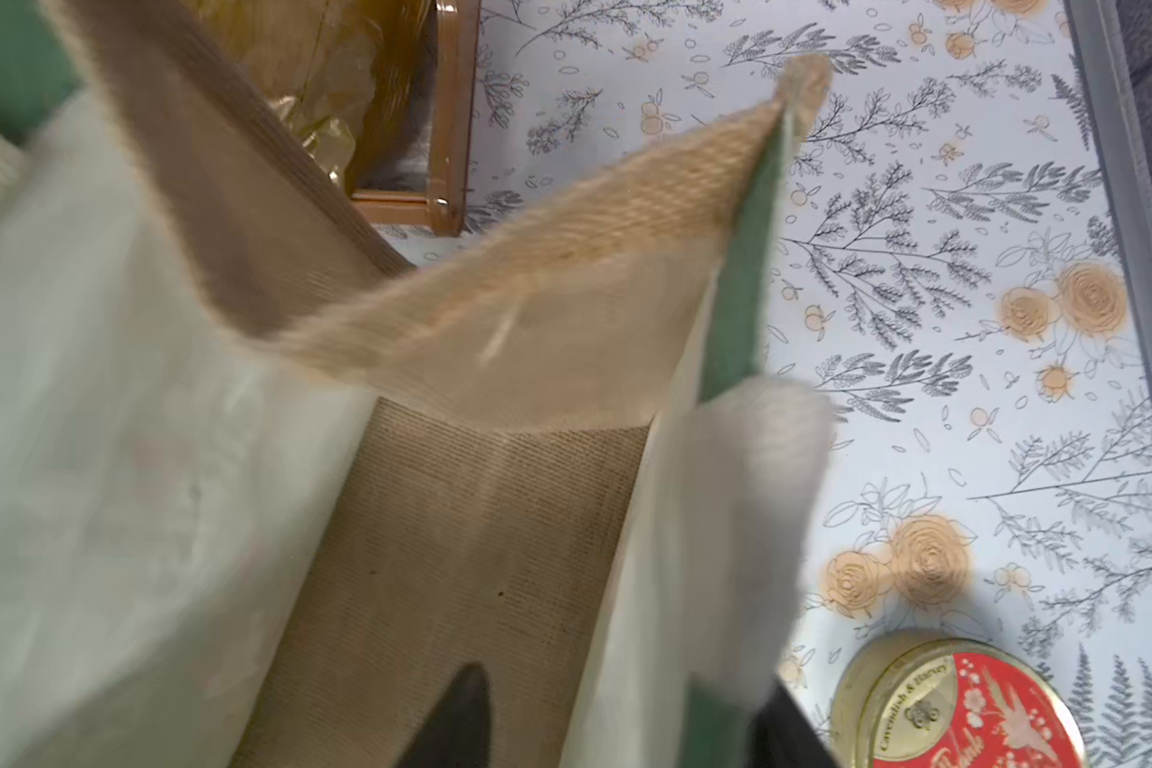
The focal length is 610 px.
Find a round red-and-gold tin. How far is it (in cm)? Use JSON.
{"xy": [971, 761], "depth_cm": 26.1}
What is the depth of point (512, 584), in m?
0.298
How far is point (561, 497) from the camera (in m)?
0.309
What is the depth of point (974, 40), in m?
0.386
